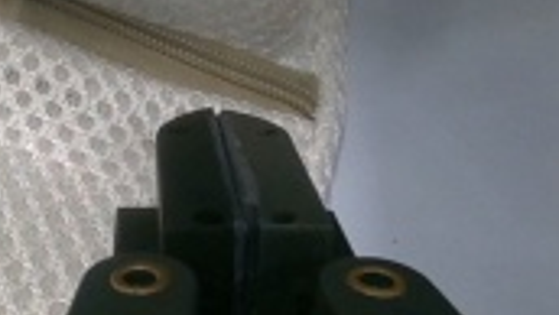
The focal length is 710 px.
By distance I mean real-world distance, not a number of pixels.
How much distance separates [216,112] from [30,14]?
0.04 meters

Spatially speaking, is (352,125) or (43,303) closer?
(43,303)

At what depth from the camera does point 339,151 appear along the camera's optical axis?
0.12 metres

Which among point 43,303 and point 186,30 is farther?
point 186,30

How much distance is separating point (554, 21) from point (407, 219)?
2.40 inches

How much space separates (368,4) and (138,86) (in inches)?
2.16

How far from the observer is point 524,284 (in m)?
0.12

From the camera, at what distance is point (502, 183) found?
130mm

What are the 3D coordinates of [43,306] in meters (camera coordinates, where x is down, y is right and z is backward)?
(0.020, -0.031, -0.089)

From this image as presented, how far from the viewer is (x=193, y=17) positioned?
125 millimetres

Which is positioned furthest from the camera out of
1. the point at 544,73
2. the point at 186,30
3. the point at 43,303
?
the point at 544,73

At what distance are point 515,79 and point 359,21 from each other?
3.1 cm

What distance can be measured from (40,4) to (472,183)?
80 millimetres

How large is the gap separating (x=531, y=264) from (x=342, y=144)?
0.04m

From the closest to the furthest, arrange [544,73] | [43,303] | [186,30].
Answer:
1. [43,303]
2. [186,30]
3. [544,73]

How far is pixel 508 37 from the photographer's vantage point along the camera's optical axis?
0.15m

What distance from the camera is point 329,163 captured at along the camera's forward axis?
11.8 centimetres

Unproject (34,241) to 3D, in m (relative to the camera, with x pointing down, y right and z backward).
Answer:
(0.012, -0.035, -0.096)

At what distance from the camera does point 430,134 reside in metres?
0.13

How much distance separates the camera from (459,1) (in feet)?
0.50

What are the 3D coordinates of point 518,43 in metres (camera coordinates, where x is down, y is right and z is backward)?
(-0.022, 0.046, -0.149)

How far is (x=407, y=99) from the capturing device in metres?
0.14
